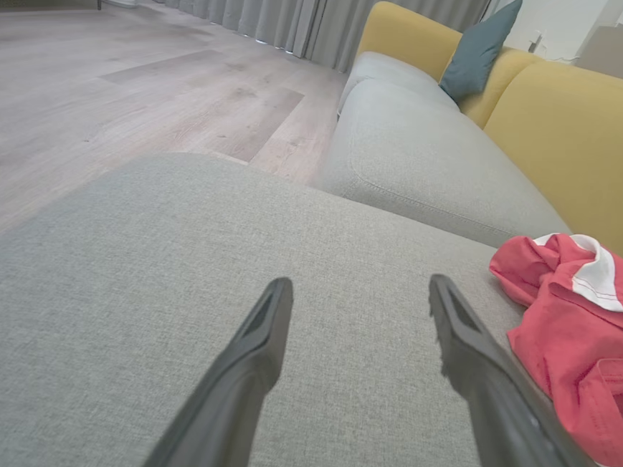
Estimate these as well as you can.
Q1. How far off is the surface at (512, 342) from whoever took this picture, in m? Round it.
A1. Approximately 0.27 metres

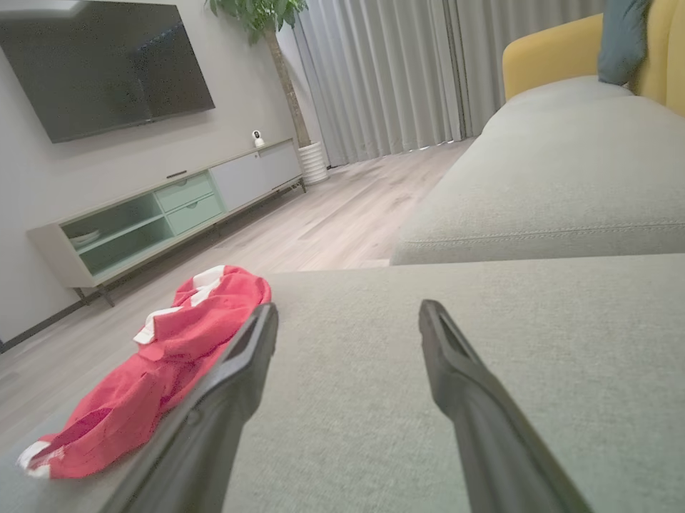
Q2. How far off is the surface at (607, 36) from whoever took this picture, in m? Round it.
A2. Approximately 1.44 metres

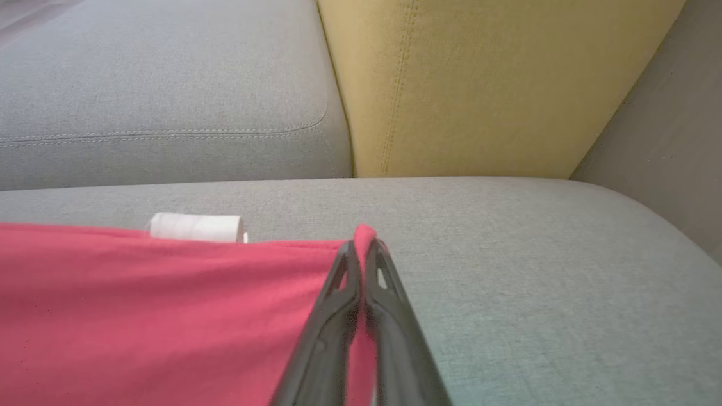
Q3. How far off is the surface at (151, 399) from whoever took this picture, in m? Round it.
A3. Approximately 0.12 metres

